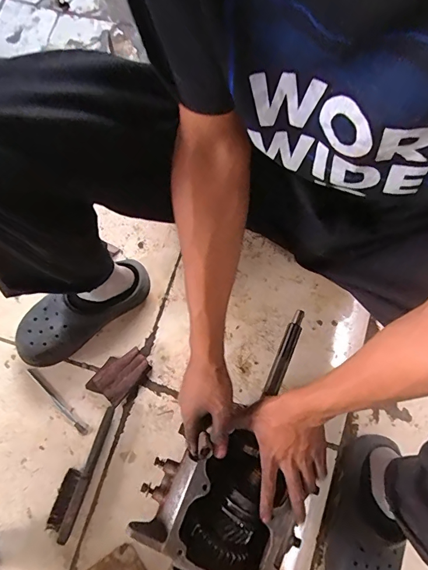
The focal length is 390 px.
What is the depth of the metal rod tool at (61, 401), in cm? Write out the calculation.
Edge pixels: (28, 368), (87, 434)
Real span across the line of sight: about 16.9 cm
Span in the image = sqrt((87 - 28)^2 + (434 - 368)^2) = 89 px
Distance from the camera = focal length * real span / span in the image = 390 * 16.9 / 89 = 74.1 cm
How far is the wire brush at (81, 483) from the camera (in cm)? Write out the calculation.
Edge pixels: (109, 406), (57, 543)
Real span across the line of sight: about 26.5 cm
Span in the image = sqrt((109 - 57)^2 + (543 - 406)^2) = 147 px
Distance from the camera = focal length * real span / span in the image = 390 * 26.5 / 147 = 70.3 cm
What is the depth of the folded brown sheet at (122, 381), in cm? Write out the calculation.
Edge pixels: (137, 348), (96, 393)
Real span across the line of sight: about 11.7 cm
Span in the image = sqrt((137 - 96)^2 + (393 - 348)^2) = 61 px
Distance from the camera = focal length * real span / span in the image = 390 * 11.7 / 61 = 74.8 cm
